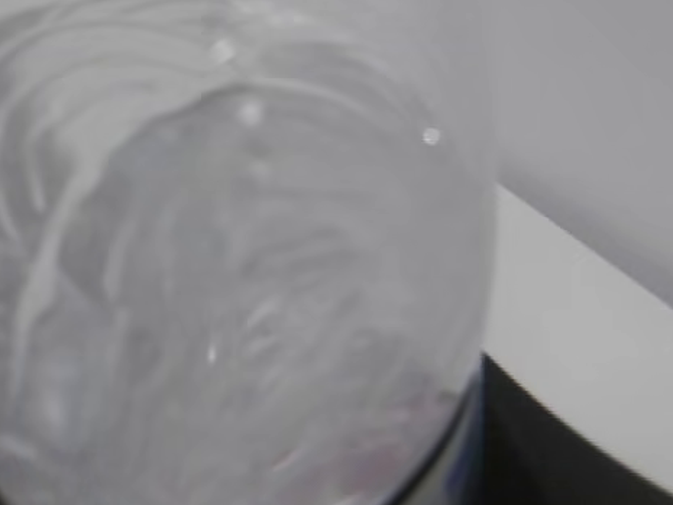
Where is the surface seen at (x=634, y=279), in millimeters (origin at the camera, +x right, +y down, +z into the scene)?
(154, 14, 382)

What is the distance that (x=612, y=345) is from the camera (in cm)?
32.8

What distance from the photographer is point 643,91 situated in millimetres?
340

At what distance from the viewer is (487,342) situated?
1.007 feet

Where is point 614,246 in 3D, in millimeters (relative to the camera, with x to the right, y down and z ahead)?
(144, -3, 381)

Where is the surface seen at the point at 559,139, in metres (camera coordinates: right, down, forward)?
(0.116, -0.059, 0.376)

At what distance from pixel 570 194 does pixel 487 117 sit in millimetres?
60

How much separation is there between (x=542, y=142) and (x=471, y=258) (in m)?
0.089

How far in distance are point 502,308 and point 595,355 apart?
0.043m

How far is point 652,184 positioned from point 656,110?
0.037 metres

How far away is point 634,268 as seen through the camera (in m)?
0.379

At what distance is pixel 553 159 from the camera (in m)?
0.383

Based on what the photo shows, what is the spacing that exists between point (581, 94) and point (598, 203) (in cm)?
5.8

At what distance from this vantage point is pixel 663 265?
0.369 metres

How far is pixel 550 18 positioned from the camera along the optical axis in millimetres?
353

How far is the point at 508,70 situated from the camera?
1.239 feet

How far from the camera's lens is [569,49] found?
1.159ft

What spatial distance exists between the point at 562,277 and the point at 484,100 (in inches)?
4.12
